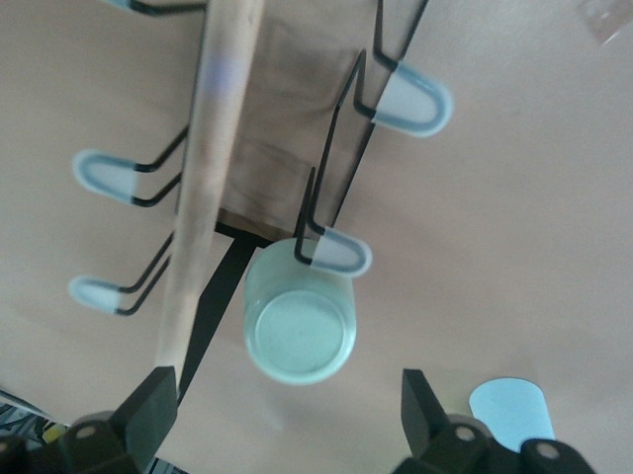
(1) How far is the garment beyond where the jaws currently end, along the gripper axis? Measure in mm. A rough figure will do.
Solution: not in this picture
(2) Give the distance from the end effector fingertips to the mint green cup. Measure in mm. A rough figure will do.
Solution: 40
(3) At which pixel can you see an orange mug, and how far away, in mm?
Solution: not in this picture
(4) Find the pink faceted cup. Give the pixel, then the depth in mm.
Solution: not in view
